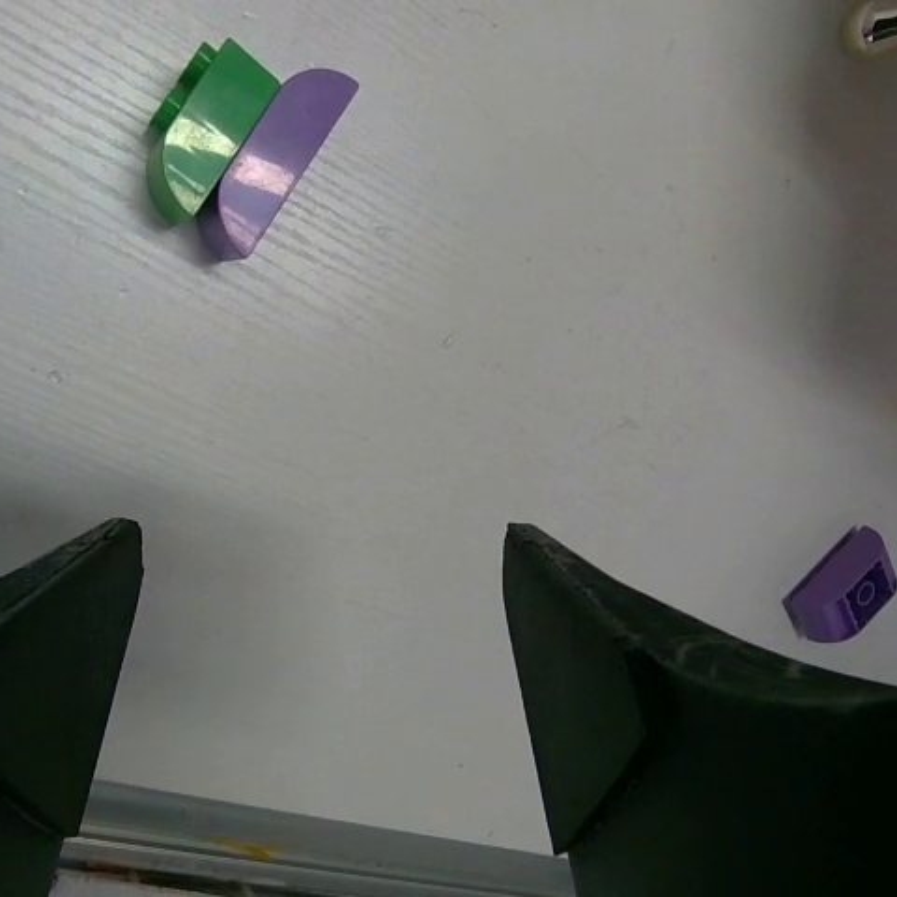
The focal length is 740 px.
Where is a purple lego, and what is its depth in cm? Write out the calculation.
Position in the image: (851, 583)
Opposite edges: (802, 636), (885, 549)
Span in the image = √((885 - 802)² + (636 - 549)²) = 120 px
Real span ≈ 6.2 cm
Depth = focal length × real span / span in the image = 740 × 6.2 / 120 = 38.2 cm
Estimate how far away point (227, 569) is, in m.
0.269
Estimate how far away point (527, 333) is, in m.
0.297
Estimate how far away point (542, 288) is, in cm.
29.6
